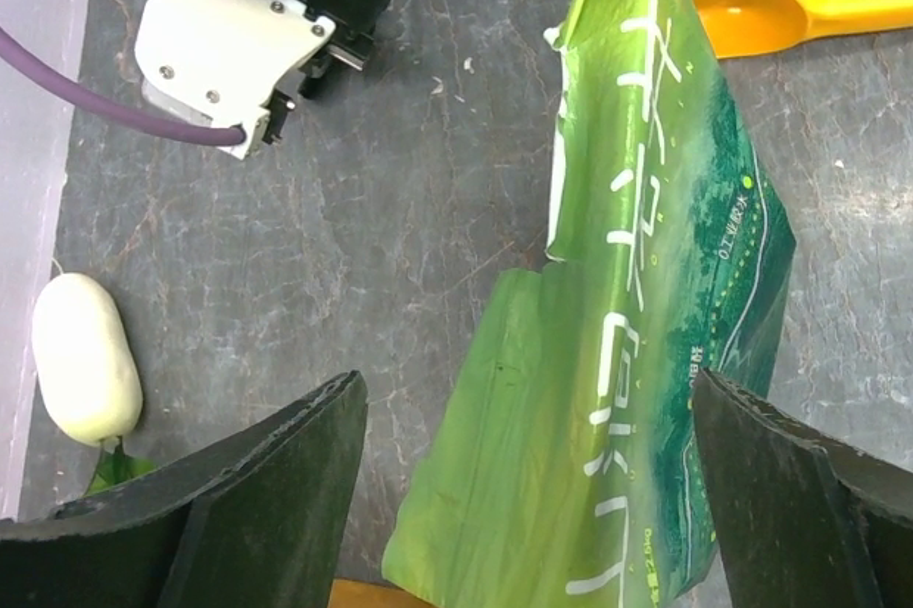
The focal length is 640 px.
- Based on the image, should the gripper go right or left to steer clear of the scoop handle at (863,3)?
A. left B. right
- A. left
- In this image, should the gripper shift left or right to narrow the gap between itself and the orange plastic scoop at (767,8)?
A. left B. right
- B. right
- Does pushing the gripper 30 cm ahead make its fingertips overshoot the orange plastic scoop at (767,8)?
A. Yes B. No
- A. Yes
